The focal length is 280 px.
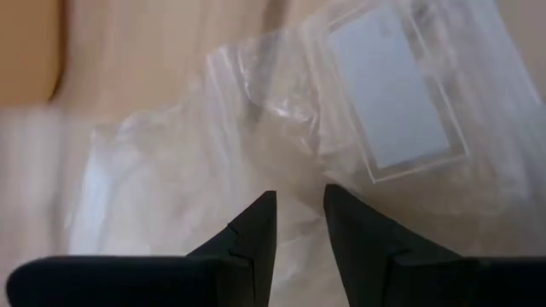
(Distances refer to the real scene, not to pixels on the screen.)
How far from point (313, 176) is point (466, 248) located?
5.5 cm

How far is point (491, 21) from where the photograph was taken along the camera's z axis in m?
0.078

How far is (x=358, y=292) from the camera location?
74 millimetres

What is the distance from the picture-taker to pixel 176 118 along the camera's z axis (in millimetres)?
146

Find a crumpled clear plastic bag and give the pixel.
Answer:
[374, 101]

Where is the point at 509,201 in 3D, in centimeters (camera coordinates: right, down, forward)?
(6.8, 1.3, 7.9)

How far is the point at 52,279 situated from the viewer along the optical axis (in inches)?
1.39

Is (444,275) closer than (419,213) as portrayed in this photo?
Yes

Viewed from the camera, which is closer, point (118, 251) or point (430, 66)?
point (430, 66)

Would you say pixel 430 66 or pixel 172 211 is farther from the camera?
pixel 172 211

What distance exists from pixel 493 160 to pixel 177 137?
0.443 feet

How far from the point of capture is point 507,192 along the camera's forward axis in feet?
0.260

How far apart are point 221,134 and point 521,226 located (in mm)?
114

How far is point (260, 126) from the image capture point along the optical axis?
120 millimetres

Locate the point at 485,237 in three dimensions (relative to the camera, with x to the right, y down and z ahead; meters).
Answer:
(0.064, 0.025, 0.083)

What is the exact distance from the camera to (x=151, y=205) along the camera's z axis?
163 mm

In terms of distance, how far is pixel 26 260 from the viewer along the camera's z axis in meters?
0.272

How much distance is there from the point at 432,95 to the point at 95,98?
0.198 metres
